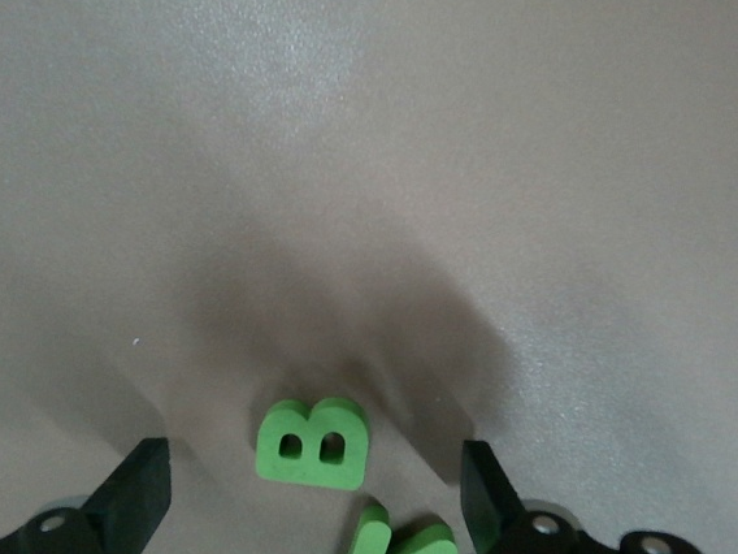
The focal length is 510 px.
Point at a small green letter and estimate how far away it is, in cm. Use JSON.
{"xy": [318, 445], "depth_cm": 14.2}
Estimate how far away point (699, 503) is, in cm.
15.1
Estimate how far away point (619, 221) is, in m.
0.136
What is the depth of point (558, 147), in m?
0.133
